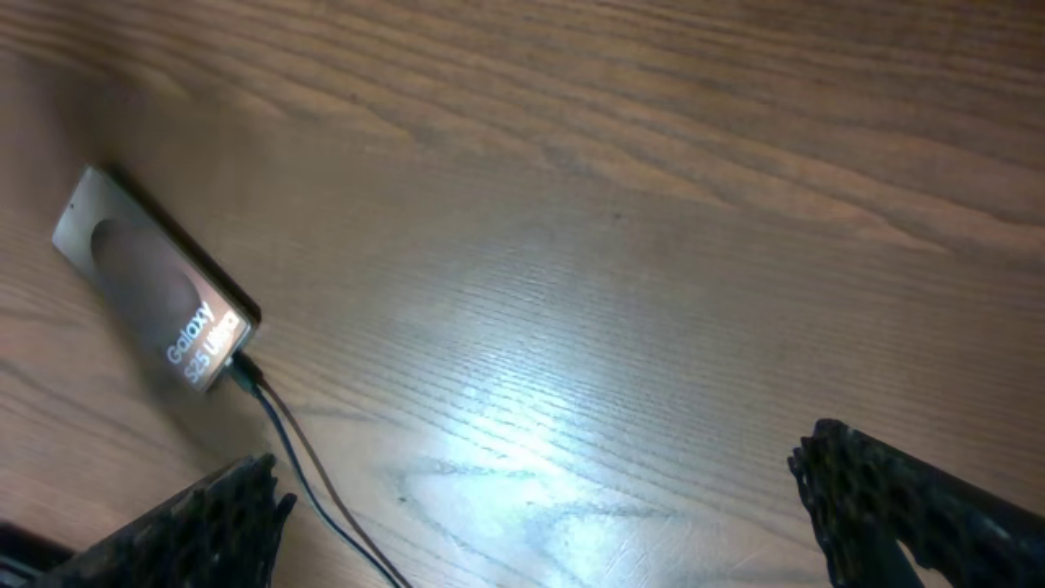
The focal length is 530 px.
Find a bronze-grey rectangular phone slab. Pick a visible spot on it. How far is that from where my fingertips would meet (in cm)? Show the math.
Where the fingertips would meet: pixel (516, 486), depth ≈ 9.5 cm
Bronze-grey rectangular phone slab: pixel (186, 317), depth ≈ 36.3 cm
Ahead = object depth - fingertip depth = 36.3 - 9.5 = 26.8 cm
Right of the fingertips ≈ -22.8 cm
Down from the fingertips ≈ -1.7 cm
Distance = √(ahead² + right² + down²) = √(26.8² + (-22.8)² + (-1.7)²) = 35.2 cm
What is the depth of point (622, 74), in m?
0.28
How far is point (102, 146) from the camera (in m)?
0.37
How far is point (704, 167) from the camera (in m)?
0.28
